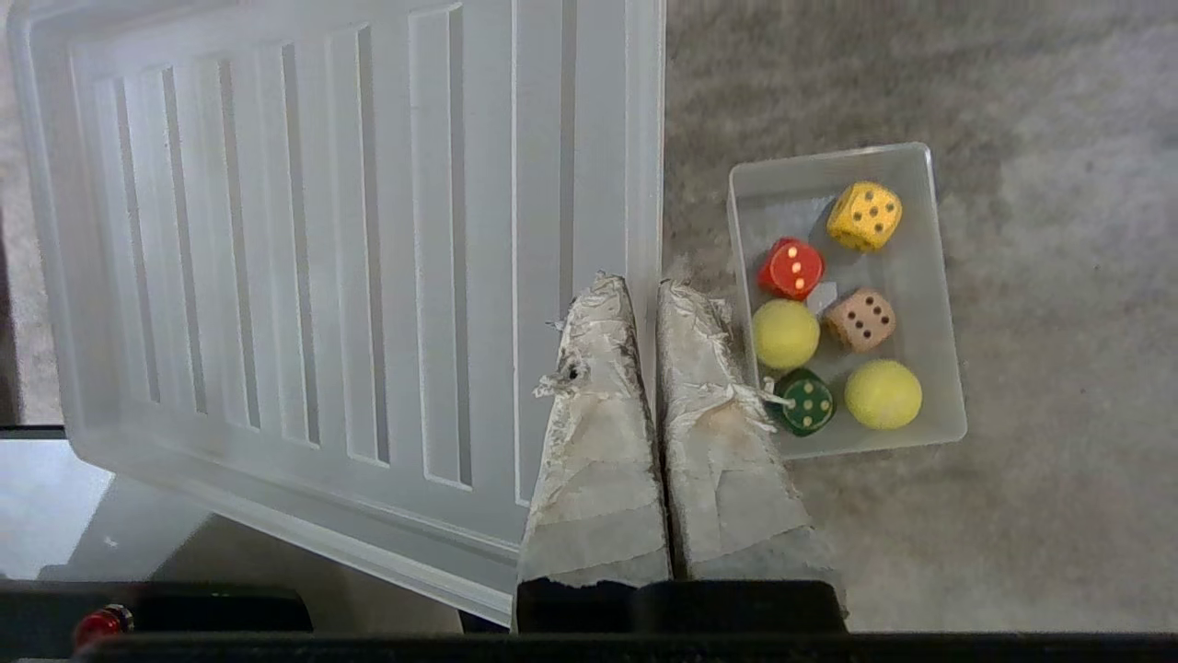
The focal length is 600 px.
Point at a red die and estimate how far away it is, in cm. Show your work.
Pixel: (790, 268)
Opposite edges: (777, 296), (807, 243)
Size in the image = √((807 − 777)² + (296 − 243)²) = 61 px
Physical size ≈ 5.6 cm
Distance = focal length × physical size / size in the image = 600 × 5.6 / 61 = 55.1 cm
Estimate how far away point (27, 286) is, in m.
0.660
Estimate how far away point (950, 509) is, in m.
0.596
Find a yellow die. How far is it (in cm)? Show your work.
Pixel: (864, 215)
Opposite edges: (848, 247), (882, 186)
Size in the image = √((882 − 848)² + (247 − 186)²) = 70 px
Physical size ≈ 6.2 cm
Distance = focal length × physical size / size in the image = 600 × 6.2 / 70 = 53.1 cm
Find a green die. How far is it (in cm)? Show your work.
Pixel: (805, 401)
Opposite edges: (777, 380), (824, 426)
Size in the image = √((824 − 777)² + (426 − 380)²) = 66 px
Physical size ≈ 5.8 cm
Distance = focal length × physical size / size in the image = 600 × 5.8 / 66 = 52.7 cm
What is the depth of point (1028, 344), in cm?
59.5
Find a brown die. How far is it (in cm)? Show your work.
Pixel: (860, 320)
Opposite edges: (838, 337), (888, 301)
Size in the image = √((888 − 838)² + (337 − 301)²) = 62 px
Physical size ≈ 5.5 cm
Distance = focal length × physical size / size in the image = 600 × 5.5 / 62 = 53.2 cm
